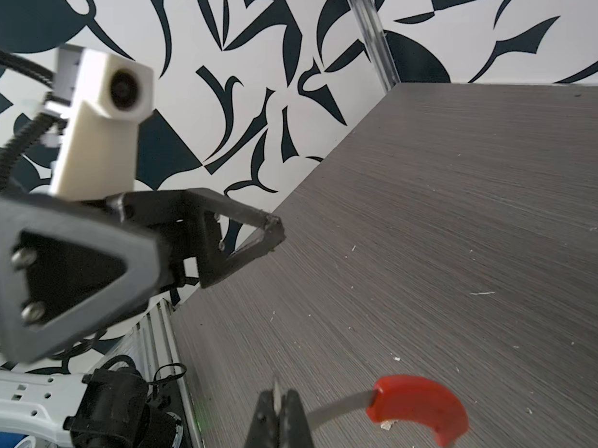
Query: Find the depth of the spot at (523,423).
A: 17.6cm
B: 48.4cm
C: 29.2cm
D: 10.6cm
Result: C
Query: Work out how far the spot at (123,296) is from the camera's viewpoint.
A: 24.0cm
B: 11.6cm
Result: B
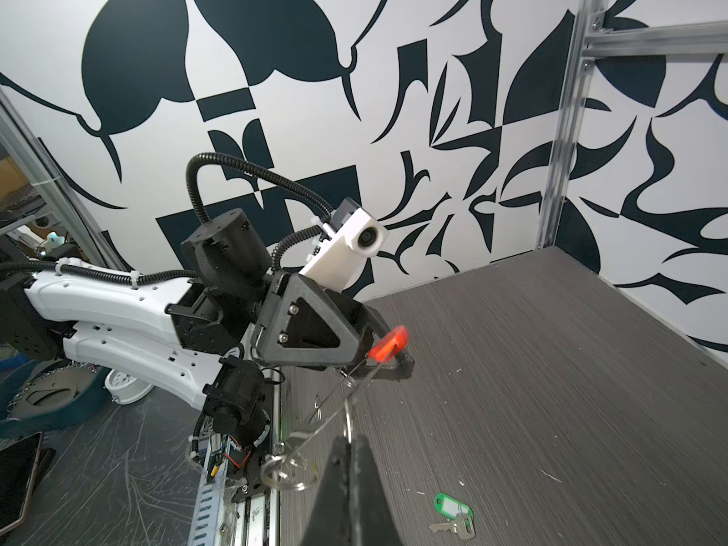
Query: Find the depth of the spot at (24,77).
A: 46.0cm
B: 10.1cm
C: 21.6cm
D: 98.0cm
Result: A
Query: Work out how far the spot at (409,313) is from the camera's viewpoint.
A: 740.2cm
B: 153.1cm
C: 336.6cm
D: 69.6cm
Result: D
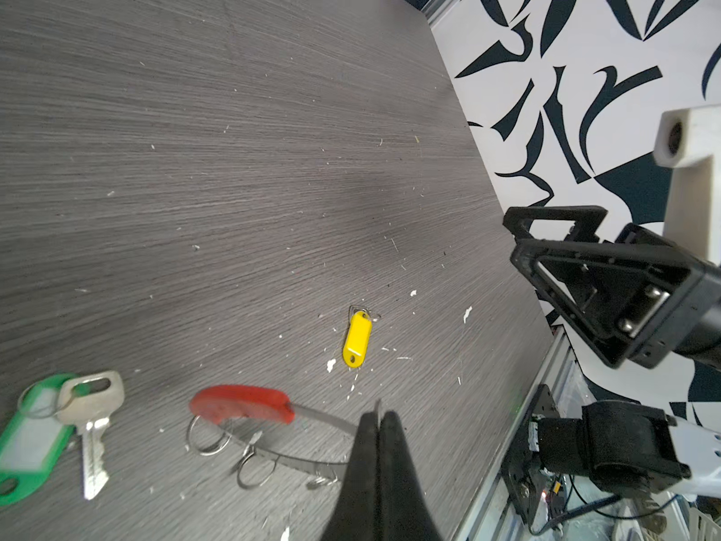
Query: Find the depth of the spot at (29,26).
A: 4.8cm
B: 11.9cm
C: 18.7cm
D: 7.5cm
Result: C
Query: Work out how far the spot at (466,74) is from the camera's viewpoint.
A: 47.2cm
B: 66.9cm
C: 94.8cm
Result: B
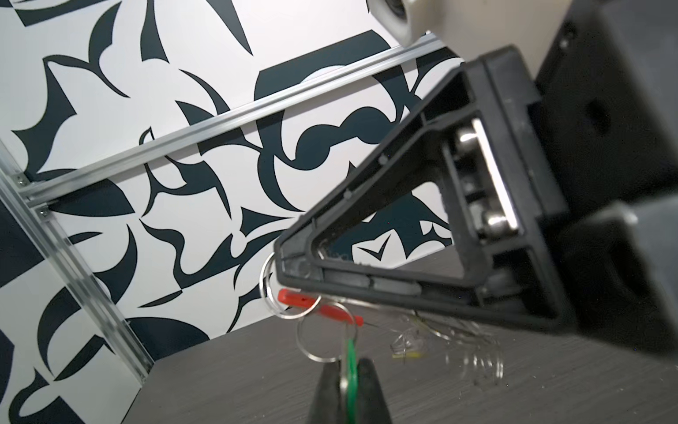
Query: Find the depth of the spot at (431,405).
A: 57.6cm
B: 26.8cm
C: 39.3cm
Result: C
Query: Work out how far the spot at (340,0) is from the camera's viewpoint.
A: 83.5cm
B: 53.9cm
C: 34.8cm
Result: B
